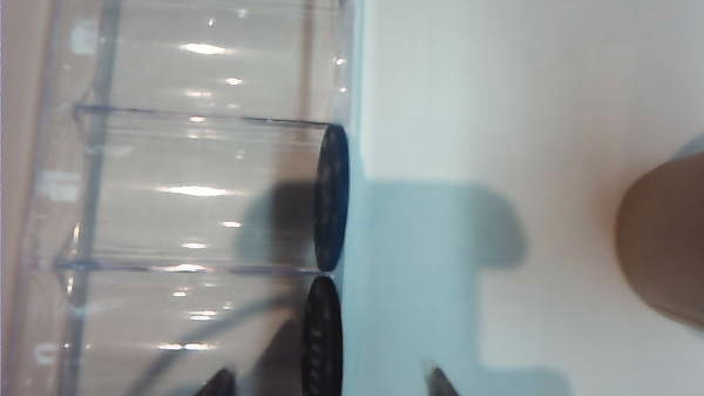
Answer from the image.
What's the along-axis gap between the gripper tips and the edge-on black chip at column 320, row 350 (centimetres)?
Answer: about 2.3cm
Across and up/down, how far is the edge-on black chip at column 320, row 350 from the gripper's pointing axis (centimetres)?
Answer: 0.6cm left, then 2.4cm down
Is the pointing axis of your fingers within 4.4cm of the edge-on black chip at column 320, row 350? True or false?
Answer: true
